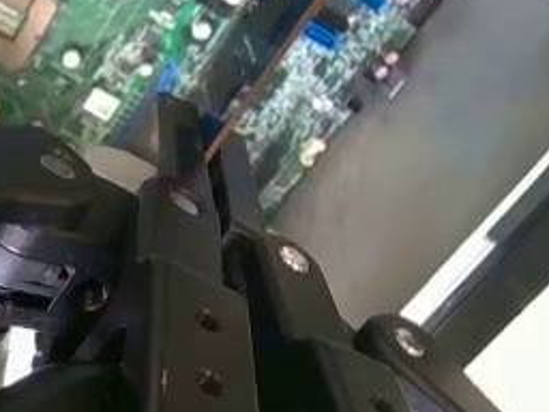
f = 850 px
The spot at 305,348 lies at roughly 3.9in from the camera.
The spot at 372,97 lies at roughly 15.1in from the camera.
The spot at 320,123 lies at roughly 15.5in from the camera.
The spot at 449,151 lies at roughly 12.8in from the camera.
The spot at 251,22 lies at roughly 6.1in from the camera.
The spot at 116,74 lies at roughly 14.4in from the camera.
